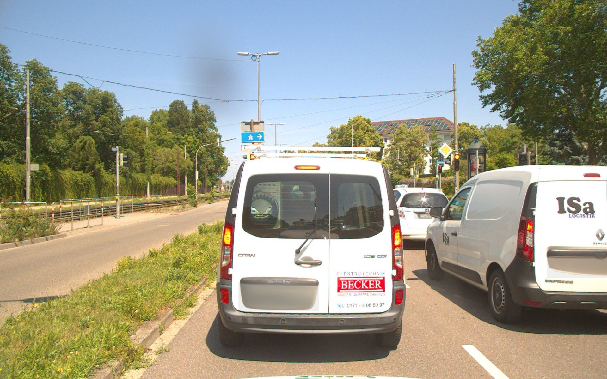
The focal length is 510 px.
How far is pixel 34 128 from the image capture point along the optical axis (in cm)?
4313

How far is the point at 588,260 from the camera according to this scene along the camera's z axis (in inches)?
212

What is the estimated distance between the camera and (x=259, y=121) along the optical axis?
28550 millimetres

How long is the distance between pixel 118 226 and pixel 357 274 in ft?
61.8

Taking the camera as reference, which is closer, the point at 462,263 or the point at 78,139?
the point at 462,263

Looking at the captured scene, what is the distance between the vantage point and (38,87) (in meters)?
41.5

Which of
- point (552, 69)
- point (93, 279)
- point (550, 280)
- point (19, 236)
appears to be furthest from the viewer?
point (552, 69)

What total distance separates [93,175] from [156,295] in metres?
54.5

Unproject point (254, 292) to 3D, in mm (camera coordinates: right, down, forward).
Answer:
(-456, 850, 4273)

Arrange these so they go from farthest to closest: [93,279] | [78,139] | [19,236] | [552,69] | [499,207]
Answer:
[78,139] > [552,69] > [19,236] > [93,279] > [499,207]

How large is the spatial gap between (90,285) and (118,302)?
169 centimetres

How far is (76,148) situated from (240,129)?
35859 mm

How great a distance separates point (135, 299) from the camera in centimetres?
527

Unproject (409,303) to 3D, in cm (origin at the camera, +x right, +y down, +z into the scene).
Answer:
(86, 95, 434)

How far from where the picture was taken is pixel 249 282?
14.4ft

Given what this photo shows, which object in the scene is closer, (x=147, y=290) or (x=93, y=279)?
(x=147, y=290)

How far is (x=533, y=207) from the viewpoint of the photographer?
17.9 feet

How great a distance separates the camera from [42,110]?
1717 inches

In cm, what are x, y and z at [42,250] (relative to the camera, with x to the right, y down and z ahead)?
(-679, 156, 1300)

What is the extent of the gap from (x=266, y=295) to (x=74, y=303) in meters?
2.81

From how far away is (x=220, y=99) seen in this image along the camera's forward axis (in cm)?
2839

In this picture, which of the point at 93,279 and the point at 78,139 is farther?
the point at 78,139

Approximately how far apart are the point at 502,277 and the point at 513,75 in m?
37.0
